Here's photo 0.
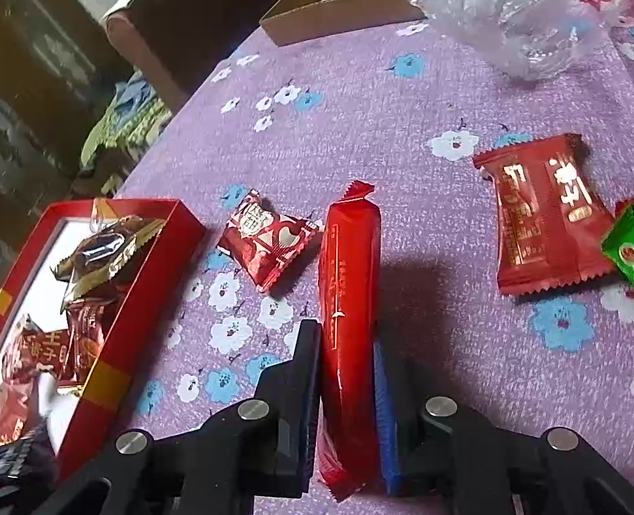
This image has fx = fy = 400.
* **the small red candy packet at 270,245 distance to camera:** 20 cm
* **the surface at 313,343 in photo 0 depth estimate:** 11 cm
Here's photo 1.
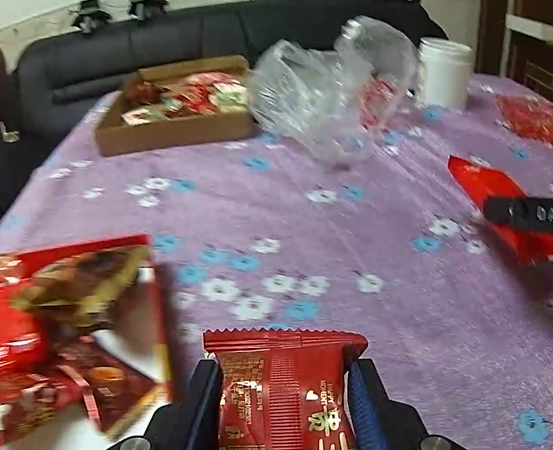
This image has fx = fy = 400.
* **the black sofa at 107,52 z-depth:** 136 cm
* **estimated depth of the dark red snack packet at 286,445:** 9 cm
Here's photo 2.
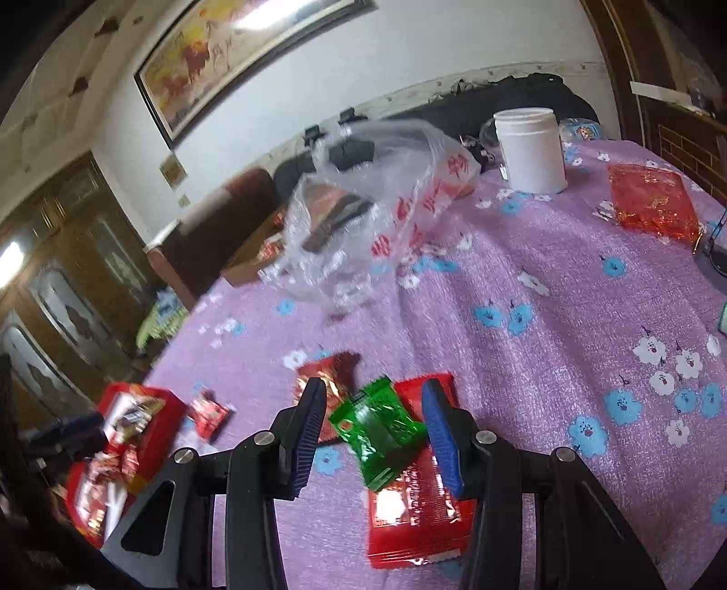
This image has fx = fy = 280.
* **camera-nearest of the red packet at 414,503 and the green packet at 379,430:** the red packet
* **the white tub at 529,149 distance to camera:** 24 cm
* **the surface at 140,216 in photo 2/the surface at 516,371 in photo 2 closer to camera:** the surface at 516,371 in photo 2
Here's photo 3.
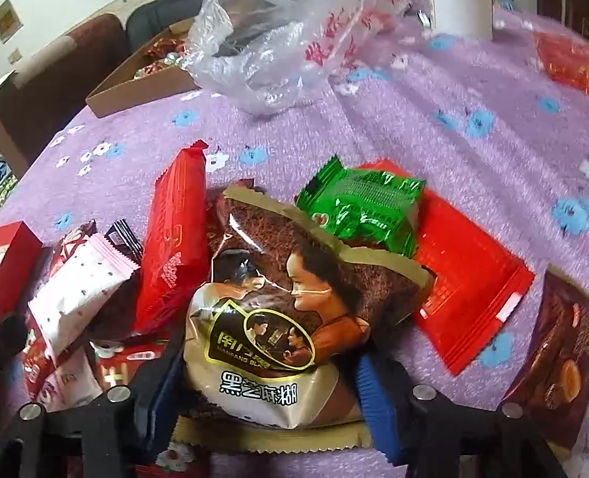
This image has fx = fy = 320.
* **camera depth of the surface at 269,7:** 27 cm
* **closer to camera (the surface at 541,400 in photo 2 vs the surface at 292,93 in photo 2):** the surface at 541,400 in photo 2
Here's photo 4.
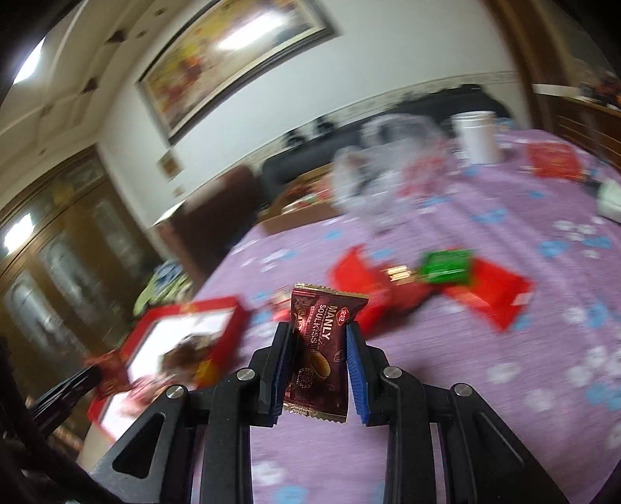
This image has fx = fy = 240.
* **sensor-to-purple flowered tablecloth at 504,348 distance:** 13 cm
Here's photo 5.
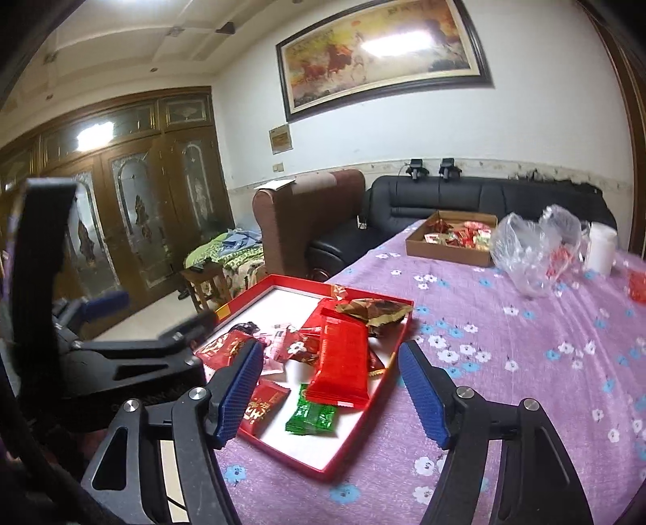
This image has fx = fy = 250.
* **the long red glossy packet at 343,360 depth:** 24 cm
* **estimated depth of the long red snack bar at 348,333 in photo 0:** 11 cm
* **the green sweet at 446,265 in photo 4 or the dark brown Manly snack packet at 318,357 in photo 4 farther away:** the green sweet
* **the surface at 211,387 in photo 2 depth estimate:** 27 cm
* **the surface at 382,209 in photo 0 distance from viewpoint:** 19 cm
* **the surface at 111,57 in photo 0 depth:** 269 cm
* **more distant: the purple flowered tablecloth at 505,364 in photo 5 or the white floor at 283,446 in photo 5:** the purple flowered tablecloth
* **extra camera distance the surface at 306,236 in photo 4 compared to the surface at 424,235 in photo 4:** 15 cm
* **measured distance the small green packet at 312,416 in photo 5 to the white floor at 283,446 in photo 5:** 4 cm
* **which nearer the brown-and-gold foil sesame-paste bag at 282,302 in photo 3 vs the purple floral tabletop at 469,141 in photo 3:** the brown-and-gold foil sesame-paste bag
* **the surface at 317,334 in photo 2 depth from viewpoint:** 26 cm
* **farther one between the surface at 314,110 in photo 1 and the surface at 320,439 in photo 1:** the surface at 314,110 in photo 1
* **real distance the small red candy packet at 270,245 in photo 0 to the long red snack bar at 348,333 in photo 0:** 10 cm
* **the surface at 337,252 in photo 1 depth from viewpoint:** 31 cm
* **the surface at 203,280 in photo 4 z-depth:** 136 cm
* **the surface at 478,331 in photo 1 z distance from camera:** 23 cm
